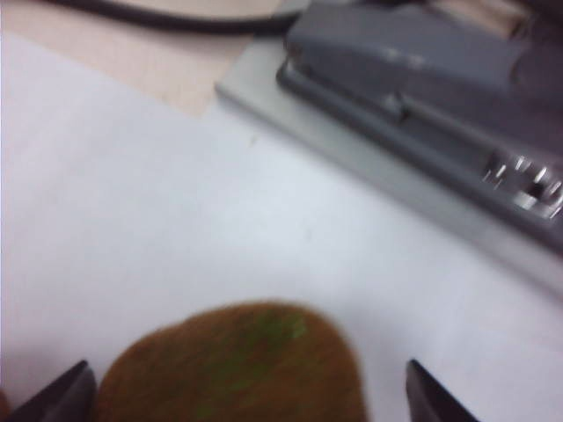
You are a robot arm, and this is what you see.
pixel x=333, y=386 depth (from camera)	9.8 cm
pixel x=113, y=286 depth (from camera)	14.2 cm
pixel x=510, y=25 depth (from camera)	17.5 cm
